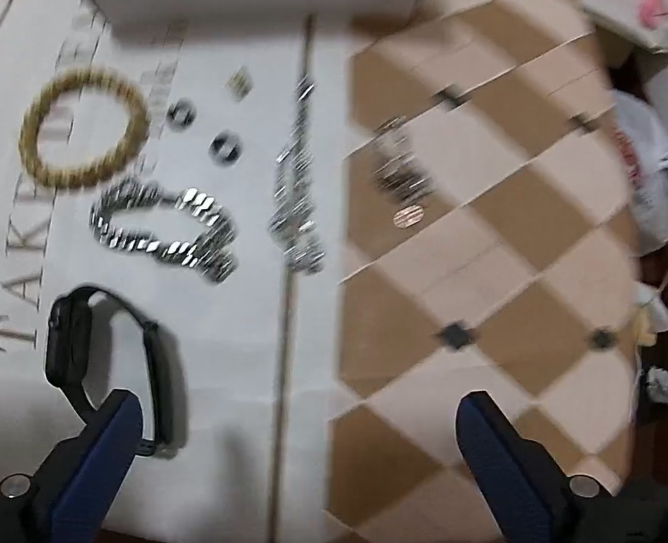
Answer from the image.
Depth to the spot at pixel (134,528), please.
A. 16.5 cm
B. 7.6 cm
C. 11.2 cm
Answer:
A
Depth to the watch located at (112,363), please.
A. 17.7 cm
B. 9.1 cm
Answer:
A
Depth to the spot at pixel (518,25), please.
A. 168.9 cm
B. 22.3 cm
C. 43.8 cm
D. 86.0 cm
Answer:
B
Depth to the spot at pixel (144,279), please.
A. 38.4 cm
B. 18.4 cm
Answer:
B
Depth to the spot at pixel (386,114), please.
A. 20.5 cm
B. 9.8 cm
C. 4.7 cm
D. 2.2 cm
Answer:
A
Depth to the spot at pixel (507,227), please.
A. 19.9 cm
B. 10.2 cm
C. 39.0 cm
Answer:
A
